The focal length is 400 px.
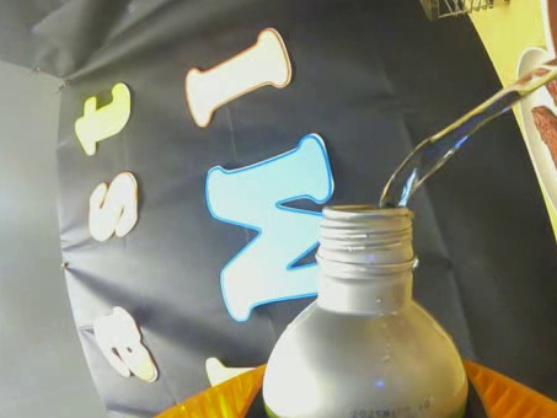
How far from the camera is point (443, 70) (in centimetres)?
61.1

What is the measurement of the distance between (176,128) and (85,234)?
0.477m

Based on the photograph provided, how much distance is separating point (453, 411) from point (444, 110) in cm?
61.5

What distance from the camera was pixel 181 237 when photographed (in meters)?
0.875

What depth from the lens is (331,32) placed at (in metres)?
0.732

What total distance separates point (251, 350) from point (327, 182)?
0.407 m

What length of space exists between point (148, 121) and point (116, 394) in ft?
2.911

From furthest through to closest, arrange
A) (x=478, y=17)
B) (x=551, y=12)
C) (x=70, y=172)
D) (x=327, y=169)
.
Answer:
(x=70, y=172) > (x=327, y=169) > (x=478, y=17) > (x=551, y=12)

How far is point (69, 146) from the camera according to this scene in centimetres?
120.0

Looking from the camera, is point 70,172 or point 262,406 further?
point 70,172

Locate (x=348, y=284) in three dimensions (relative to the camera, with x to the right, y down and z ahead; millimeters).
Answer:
(18, 23, 104)

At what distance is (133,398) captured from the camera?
0.973m

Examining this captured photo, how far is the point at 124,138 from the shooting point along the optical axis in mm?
1030

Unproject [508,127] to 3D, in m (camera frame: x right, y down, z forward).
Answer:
(0.358, -0.152, 0.551)

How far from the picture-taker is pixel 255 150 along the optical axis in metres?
0.794

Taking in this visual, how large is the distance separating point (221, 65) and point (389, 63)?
0.397m

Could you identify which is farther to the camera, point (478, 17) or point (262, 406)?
point (478, 17)

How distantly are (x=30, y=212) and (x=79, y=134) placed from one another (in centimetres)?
35.5

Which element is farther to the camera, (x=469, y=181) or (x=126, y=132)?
(x=126, y=132)

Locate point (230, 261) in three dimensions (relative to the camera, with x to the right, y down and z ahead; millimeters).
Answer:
(-98, 118, 797)

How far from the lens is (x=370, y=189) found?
0.660 m

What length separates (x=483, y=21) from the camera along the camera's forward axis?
1.643ft

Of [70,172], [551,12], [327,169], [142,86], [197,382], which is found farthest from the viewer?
[70,172]
